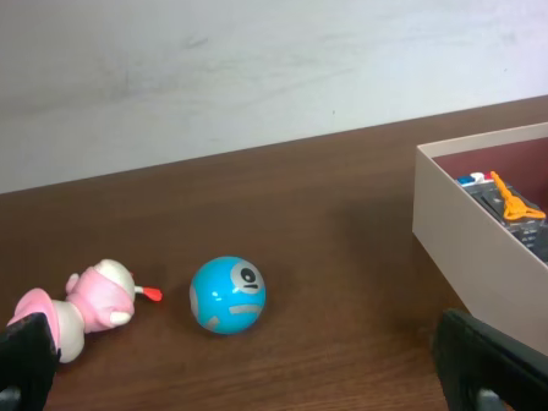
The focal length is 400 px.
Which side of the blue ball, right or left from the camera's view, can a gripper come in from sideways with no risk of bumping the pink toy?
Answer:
right
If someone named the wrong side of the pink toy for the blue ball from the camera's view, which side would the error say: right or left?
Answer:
left
